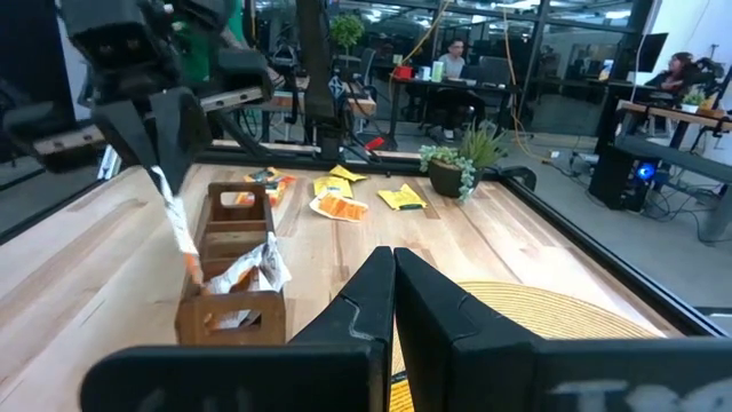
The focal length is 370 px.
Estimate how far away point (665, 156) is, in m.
2.98
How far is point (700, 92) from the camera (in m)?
2.92
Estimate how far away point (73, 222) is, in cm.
47.3
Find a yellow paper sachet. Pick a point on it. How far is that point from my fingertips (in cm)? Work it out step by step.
Where the fingertips would meet: at (400, 268), depth: about 10.9 cm
Yellow paper sachet: at (328, 183), depth: about 66.6 cm
Ahead = object depth - fingertip depth = 66.6 - 10.9 = 55.7 cm
Right of the fingertips: about -7.3 cm
Down from the fingertips: about -5.7 cm
Straight-line distance = sqrt(ahead^2 + right^2 + down^2) = sqrt(55.7^2 + (-7.3)^2 + (-5.7)^2) = 56.5 cm
